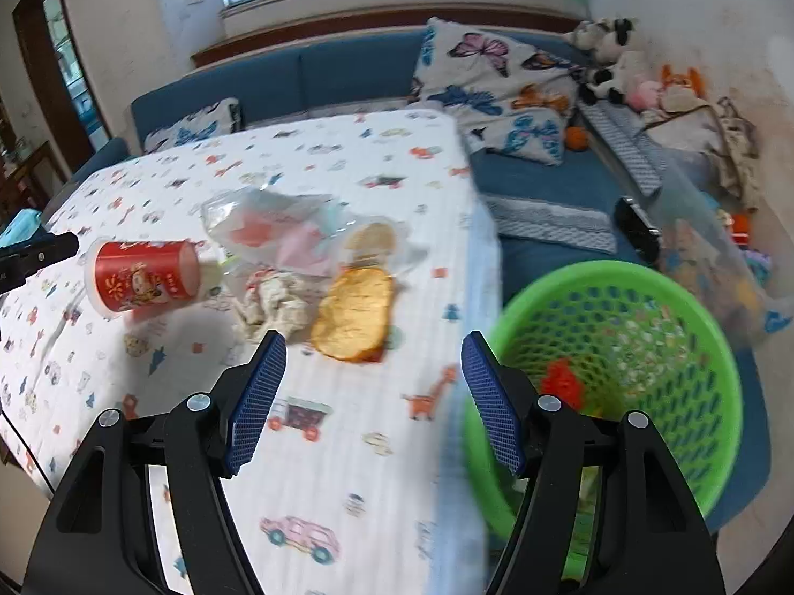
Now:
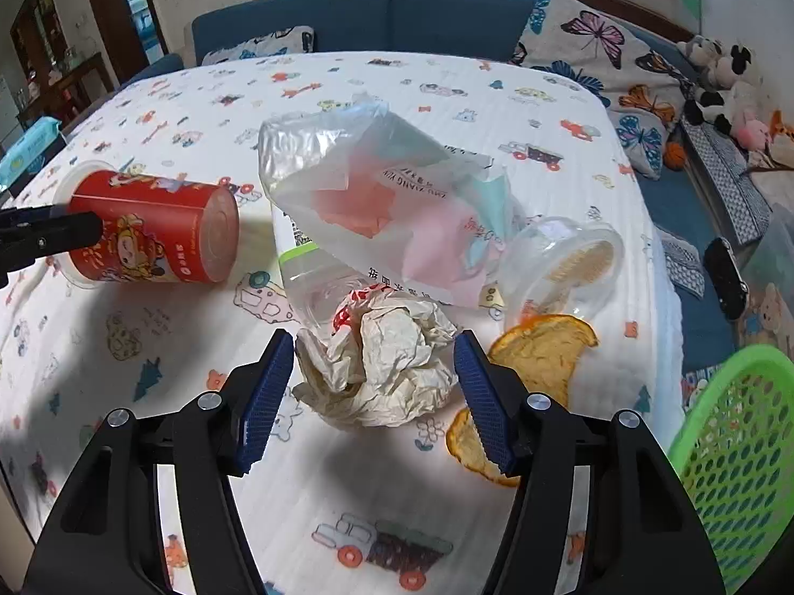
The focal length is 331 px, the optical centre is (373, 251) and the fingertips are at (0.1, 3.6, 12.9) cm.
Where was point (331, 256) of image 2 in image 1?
[242, 259]
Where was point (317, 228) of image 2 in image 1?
[232, 247]
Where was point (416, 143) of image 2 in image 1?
[273, 199]
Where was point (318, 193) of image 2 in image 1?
[230, 232]
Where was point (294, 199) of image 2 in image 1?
[220, 236]
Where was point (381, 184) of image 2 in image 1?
[263, 222]
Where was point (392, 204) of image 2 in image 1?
[270, 231]
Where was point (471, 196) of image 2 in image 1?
[318, 218]
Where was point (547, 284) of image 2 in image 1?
[348, 252]
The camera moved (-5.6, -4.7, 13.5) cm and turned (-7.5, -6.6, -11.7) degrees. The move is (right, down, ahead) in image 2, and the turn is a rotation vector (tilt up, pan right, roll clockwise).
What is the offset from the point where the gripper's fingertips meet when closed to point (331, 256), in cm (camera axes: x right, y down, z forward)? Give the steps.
Same point in image 1: (242, 259)
Lens distortion: small
Corrected for the turn = (242, 259) rotated by (7.5, 6.6, 11.7) degrees = (288, 194)
Parallax in y = 194 - 256 = -62 px
Pixels from centre = 194 - 251 = -57 px
Depth = (focal length * move down - pixels from centre * move ahead) / parallax = (331 * (-4.7) - (-57) * 13.5) / (-62) = (-1555.7 - (-769.5)) / (-62) = -786.2 / (-62) = 12.7 cm
Right of the camera = (x - centre x) * depth / focal length = (331 - 373) * 12.7 / 331 = -1.6 cm
Down from the camera = (y - centre y) * depth / focal length = (256 - 251) * 12.7 / 331 = 0.2 cm
Offset = (right, down, depth) - fingertips = (-1.6, 0.2, 12.7) - (0.1, 3.6, 12.9) = (-1.7, -3.4, -0.2) cm
Would closing now pinch that exact spot? no
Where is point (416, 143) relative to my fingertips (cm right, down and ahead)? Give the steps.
Same point in image 1: (273, 199)
Lens distortion: too large to triangulate
Depth by eye ~ 13.0 cm
Right of the camera ~ 1.8 cm
Down from the camera ~ -4.5 cm
Offset = (right, down, depth) - fingertips = (1.8, -4.5, 13.0) - (0.1, 3.6, 12.9) = (1.7, -8.1, 0.1) cm
Would closing now pinch that exact spot? no
